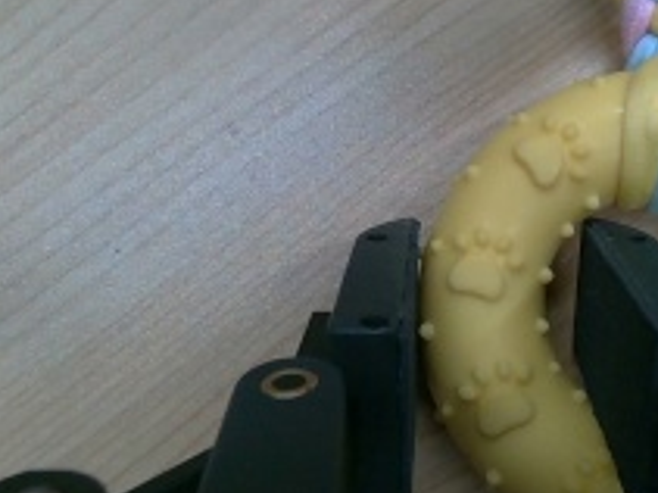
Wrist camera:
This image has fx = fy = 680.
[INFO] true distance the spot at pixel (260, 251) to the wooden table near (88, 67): 0.047 metres.
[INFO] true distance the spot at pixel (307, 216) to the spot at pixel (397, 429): 0.052 metres.
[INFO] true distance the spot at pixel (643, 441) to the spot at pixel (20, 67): 0.122 metres.
